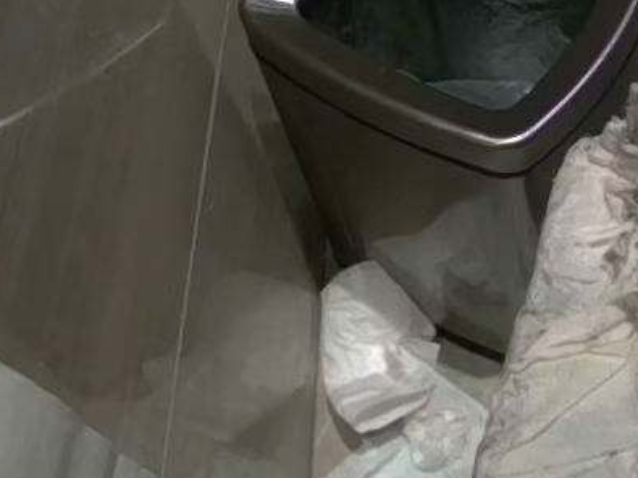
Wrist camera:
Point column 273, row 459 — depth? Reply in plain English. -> I'd say 75.3 cm.
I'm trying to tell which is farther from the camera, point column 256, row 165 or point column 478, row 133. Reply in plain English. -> Point column 256, row 165.
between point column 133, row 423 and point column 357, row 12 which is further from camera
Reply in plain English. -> The farther one is point column 357, row 12.
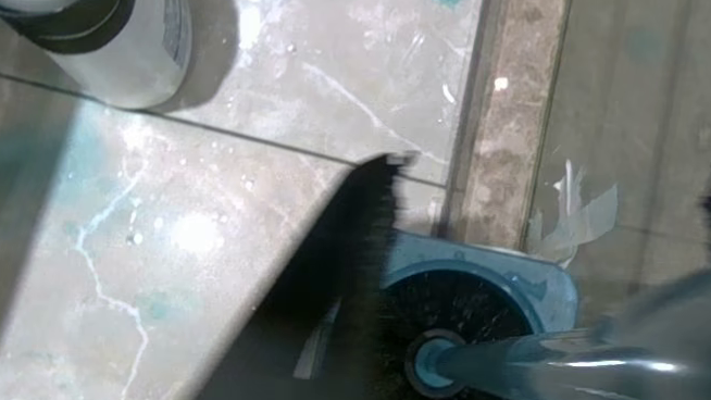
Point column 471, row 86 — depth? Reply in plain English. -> I'd say 41.8 cm.
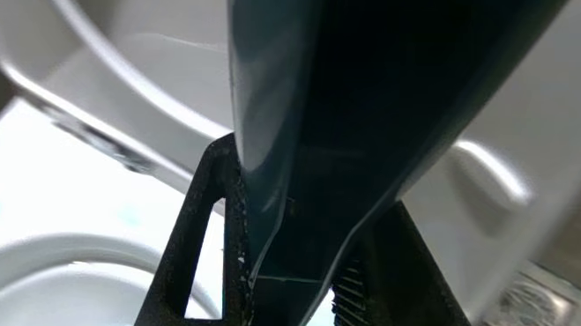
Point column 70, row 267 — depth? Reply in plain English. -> I'd say 47.3 cm.
